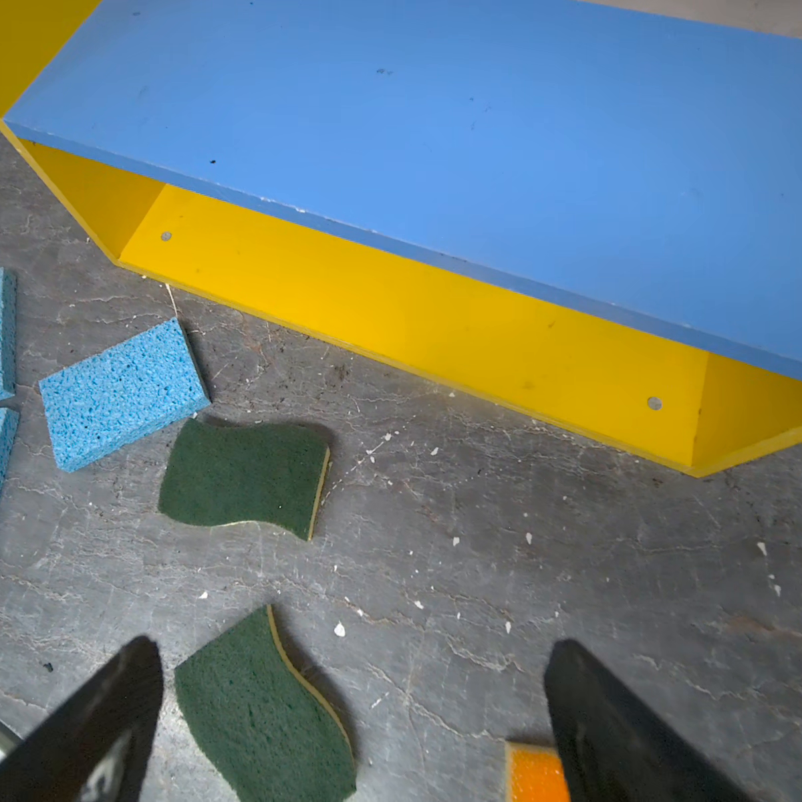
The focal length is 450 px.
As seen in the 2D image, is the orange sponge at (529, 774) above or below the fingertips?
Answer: Below.
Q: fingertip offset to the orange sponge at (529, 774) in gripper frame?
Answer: Right: 3.8 in, down: 8.0 in, forward: 3.1 in.
